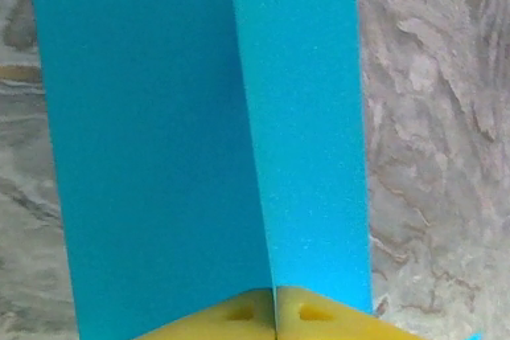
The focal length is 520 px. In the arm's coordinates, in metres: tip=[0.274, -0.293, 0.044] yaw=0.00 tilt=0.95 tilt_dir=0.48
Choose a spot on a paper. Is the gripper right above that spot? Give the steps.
Paper: at (193, 148)
Going straight down, the gripper lands at: (183, 286)
Offset right in the image ≈ 0.003 m
Offset up in the image ≈ 0.029 m
Image right, in the arm's axes = (cos(yaw), sin(yaw)) = (cos(0.00), sin(0.00)) = (1.000, 0.000)
Image up, in the arm's axes = (-sin(yaw), cos(yaw)) = (0.000, 1.000)
Move = offset right * image right + offset up * image up = 0.003 * (1.000, 0.000) + 0.029 * (0.000, 1.000) = (0.003, 0.029) m
Goal = tip + move = (0.274, -0.293) + (0.003, 0.029) = (0.277, -0.264) m
Length of the move = sqrt(0.003^2 + 0.029^2) = 0.029 m
Lined up (within 0.02 m)? 0.029 >= 0.02, so no
